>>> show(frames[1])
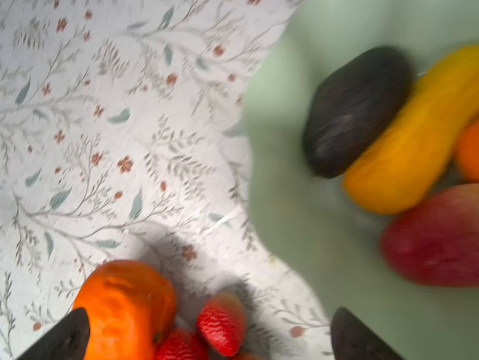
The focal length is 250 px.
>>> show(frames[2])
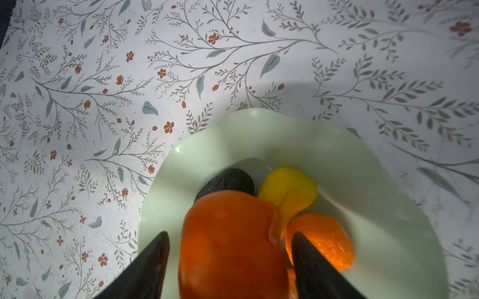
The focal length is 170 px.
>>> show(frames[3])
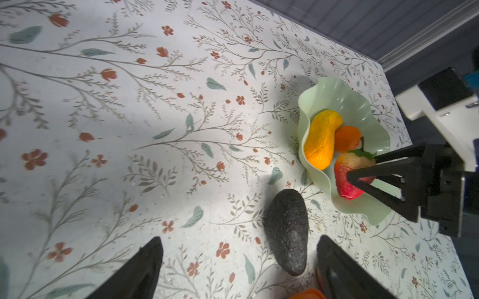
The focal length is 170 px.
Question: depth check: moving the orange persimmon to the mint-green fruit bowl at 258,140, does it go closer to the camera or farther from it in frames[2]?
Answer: farther

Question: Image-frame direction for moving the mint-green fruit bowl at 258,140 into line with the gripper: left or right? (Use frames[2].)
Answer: left

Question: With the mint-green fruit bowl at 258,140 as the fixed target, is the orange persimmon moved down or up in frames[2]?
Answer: up

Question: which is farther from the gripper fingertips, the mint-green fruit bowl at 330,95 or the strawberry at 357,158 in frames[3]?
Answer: the mint-green fruit bowl

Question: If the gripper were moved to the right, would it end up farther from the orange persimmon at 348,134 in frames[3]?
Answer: no

